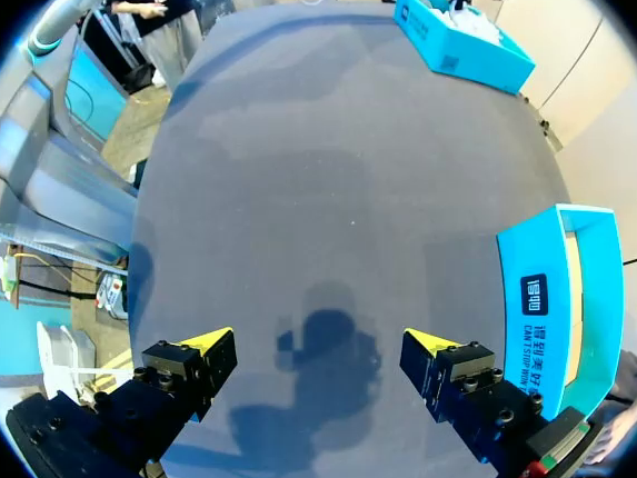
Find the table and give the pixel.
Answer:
[337, 175]

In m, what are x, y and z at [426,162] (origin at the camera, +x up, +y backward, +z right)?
(0.126, -0.340, 0.176)

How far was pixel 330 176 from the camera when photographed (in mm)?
341

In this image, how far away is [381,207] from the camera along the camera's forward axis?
12.79 inches

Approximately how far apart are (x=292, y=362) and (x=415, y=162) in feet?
1.150

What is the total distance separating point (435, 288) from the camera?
292 mm

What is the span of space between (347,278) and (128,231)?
2.510 ft

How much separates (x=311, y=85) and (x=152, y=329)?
53.8 cm

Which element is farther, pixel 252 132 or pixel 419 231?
pixel 252 132

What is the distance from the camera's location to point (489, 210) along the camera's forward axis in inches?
12.40

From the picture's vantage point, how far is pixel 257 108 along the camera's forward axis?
1.276 feet

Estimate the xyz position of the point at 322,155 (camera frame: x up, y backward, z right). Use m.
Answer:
(0.132, -0.351, 0.007)

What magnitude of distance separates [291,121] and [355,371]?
40.7 cm

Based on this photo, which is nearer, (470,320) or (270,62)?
(470,320)

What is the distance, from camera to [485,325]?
0.891 ft

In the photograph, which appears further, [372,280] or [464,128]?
[464,128]

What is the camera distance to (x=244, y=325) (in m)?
0.294

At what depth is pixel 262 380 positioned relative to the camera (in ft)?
0.896
